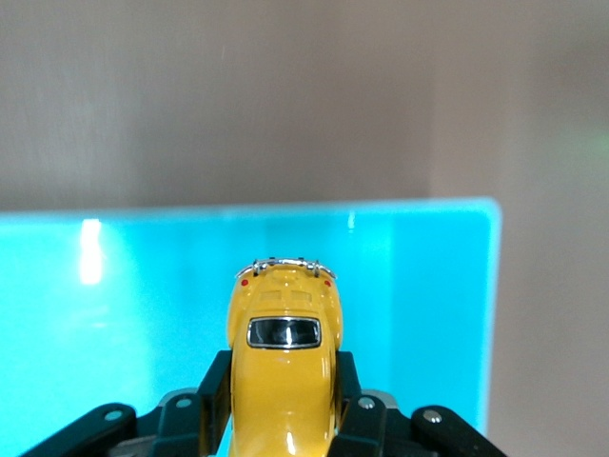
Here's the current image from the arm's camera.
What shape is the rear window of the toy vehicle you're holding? It is a rectangle with rounded corners.
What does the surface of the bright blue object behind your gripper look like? It is smooth and glossy, with bright reflections on it.
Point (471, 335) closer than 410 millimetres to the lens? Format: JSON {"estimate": true}
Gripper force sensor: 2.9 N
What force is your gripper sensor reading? My gripper force sensor is reading 2.9 N.
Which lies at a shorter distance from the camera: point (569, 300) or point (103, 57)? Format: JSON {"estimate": "point (103, 57)"}
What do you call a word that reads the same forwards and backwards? A word that reads the same in both directions is called a palindrome.
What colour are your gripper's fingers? Black
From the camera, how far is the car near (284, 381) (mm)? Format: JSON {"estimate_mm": 126}
